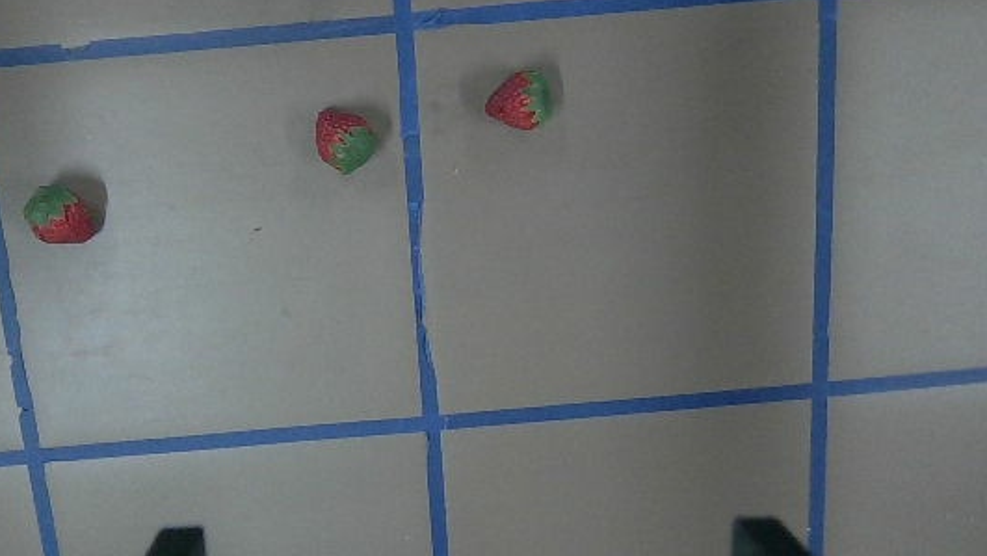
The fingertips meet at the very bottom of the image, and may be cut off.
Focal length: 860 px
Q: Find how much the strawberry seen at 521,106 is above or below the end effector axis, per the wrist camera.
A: I'd say 3.6in up.
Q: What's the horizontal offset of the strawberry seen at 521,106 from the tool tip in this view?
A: Just about 2.0in to the right.
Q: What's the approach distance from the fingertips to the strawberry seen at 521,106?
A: About 12.3in.
